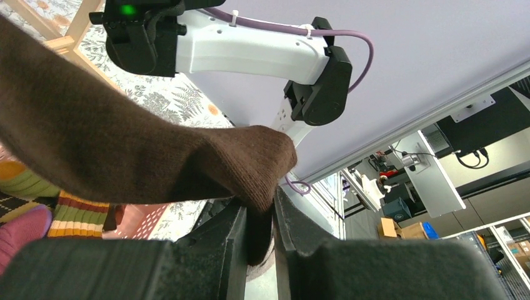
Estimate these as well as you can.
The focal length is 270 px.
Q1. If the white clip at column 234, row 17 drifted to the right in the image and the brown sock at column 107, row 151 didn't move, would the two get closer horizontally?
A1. no

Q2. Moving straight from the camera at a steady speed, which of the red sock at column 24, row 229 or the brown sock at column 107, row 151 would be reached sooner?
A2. the brown sock

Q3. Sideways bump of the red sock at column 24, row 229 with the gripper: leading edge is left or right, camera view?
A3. left

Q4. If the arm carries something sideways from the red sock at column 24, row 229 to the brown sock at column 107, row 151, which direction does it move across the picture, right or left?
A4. right

